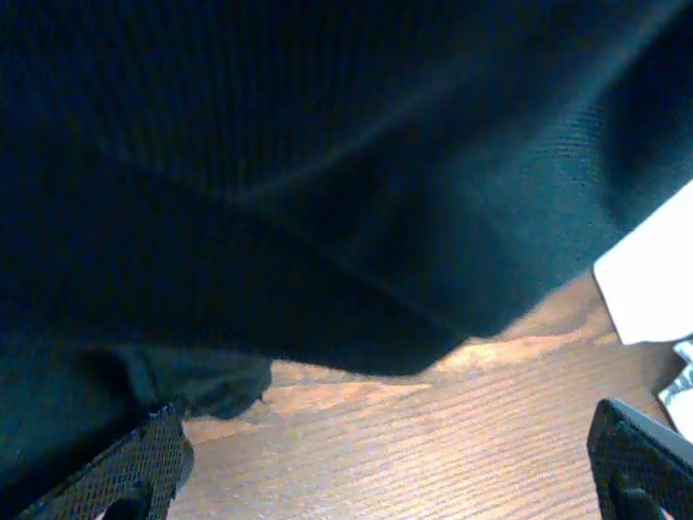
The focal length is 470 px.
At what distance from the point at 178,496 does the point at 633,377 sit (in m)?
0.311

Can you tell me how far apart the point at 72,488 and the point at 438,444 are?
0.247 m

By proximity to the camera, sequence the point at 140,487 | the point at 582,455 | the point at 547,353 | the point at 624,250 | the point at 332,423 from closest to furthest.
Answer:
1. the point at 140,487
2. the point at 332,423
3. the point at 582,455
4. the point at 547,353
5. the point at 624,250

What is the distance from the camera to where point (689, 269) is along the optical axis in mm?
367

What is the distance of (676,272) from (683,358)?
71 millimetres

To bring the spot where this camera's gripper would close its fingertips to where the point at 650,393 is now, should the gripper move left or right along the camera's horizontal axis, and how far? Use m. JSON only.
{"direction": "right", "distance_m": 0.217}

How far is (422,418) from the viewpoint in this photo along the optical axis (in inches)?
11.27

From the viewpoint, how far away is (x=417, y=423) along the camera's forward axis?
284mm

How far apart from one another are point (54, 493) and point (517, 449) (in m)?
0.283

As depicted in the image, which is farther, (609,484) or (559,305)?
(559,305)

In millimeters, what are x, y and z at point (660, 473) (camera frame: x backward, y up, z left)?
(-69, -33, -49)

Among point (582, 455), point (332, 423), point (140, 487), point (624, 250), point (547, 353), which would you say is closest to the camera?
point (140, 487)

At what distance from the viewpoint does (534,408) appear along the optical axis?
0.997 feet

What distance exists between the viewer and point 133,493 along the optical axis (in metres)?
0.083

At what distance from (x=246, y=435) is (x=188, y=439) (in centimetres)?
3.0

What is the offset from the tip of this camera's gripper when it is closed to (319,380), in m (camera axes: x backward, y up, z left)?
(-0.190, -0.039, 0.021)

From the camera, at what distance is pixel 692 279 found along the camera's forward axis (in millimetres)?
366

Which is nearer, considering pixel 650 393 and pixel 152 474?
pixel 152 474

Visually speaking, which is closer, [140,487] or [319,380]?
[140,487]

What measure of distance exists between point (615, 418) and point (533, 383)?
0.248 meters

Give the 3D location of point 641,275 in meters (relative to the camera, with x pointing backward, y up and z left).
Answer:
(-0.361, -0.012, -0.238)

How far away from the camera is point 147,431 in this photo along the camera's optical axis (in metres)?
0.085

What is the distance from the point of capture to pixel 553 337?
0.333 m

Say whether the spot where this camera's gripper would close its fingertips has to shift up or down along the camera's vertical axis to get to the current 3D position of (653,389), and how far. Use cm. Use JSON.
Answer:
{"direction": "down", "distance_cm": 6.2}

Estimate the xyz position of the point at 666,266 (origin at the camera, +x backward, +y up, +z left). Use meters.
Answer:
(-0.362, -0.005, -0.260)

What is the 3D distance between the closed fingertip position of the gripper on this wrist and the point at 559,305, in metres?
0.297

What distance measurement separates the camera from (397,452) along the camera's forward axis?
0.274 m
